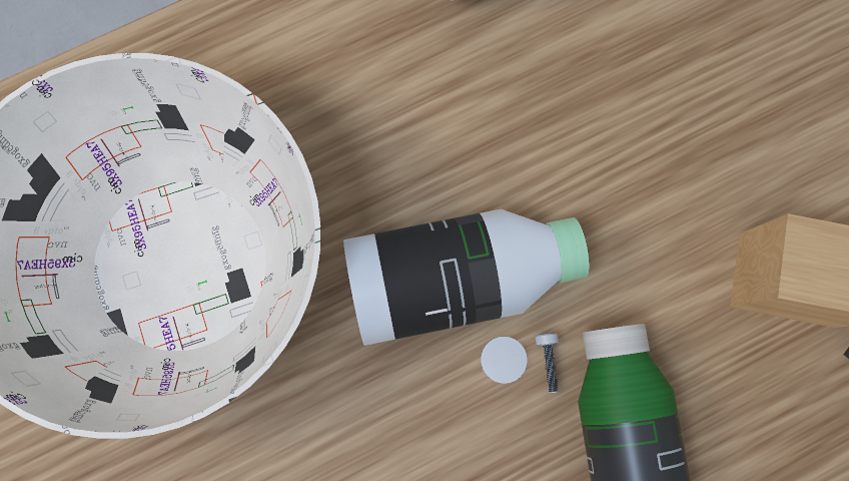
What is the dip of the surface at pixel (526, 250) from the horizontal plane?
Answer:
30 degrees
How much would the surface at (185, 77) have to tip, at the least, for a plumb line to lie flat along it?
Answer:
11 degrees
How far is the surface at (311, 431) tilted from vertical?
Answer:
90 degrees
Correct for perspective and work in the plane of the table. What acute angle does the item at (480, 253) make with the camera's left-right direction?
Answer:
11 degrees
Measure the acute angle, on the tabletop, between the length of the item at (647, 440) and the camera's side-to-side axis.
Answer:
82 degrees
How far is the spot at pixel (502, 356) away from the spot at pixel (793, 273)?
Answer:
14.2 cm
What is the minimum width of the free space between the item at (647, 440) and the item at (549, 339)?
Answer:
1.1 cm
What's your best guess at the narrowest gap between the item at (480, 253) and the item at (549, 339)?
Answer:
1.7 cm
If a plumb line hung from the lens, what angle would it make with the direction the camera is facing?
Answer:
10 degrees
